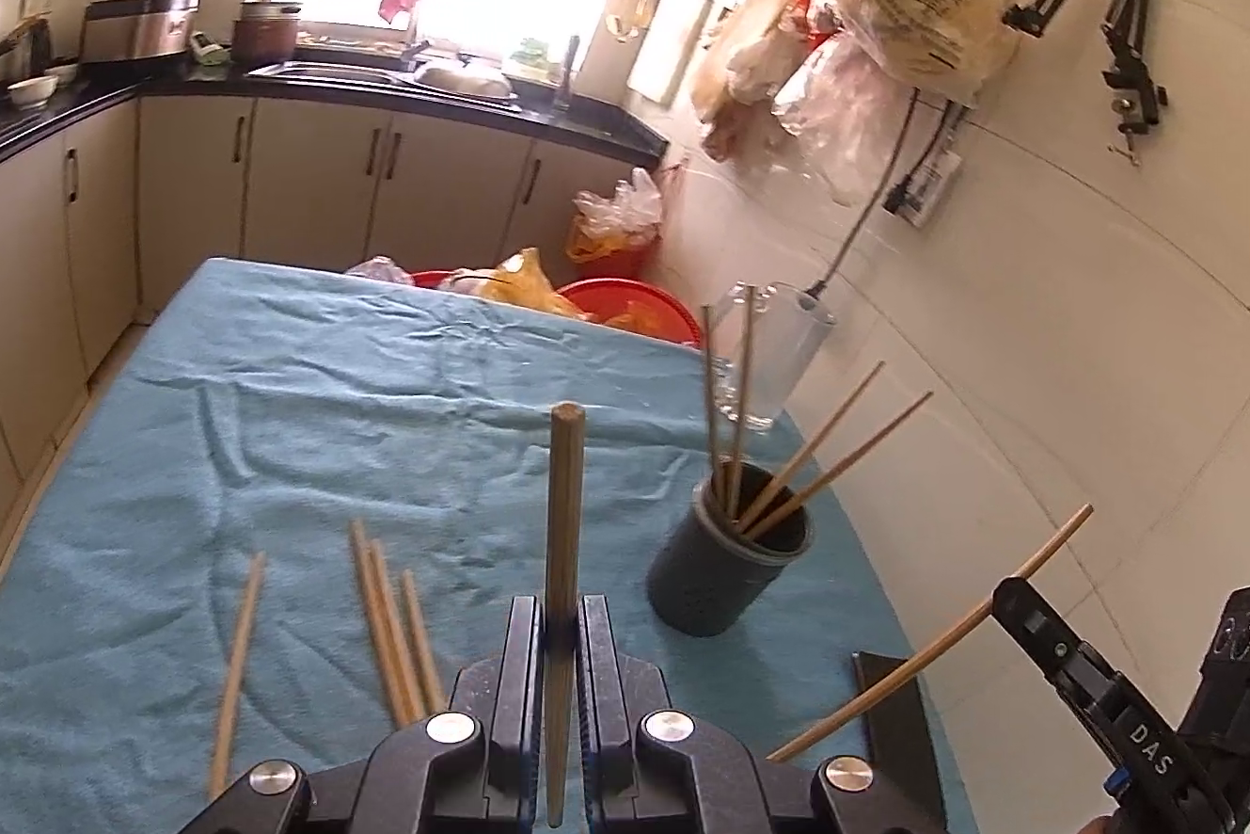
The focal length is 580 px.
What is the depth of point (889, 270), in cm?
65.2
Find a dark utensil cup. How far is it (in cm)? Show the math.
Pixel: (707, 573)
Endpoints: (673, 530), (768, 585)
Size in pixels = sqrt((768 - 673)**2 + (585 - 530)**2) = 110 px
Physical size ~ 7.2 cm
Depth = focal length * physical size / size in pixels = 580 * 7.2 / 110 = 38.0 cm
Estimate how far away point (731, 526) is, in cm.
33.0
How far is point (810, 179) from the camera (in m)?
0.814
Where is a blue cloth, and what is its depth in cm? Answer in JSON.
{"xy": [279, 408], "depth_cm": 41.3}
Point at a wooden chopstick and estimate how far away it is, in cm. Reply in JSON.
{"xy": [979, 611], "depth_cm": 18.0}
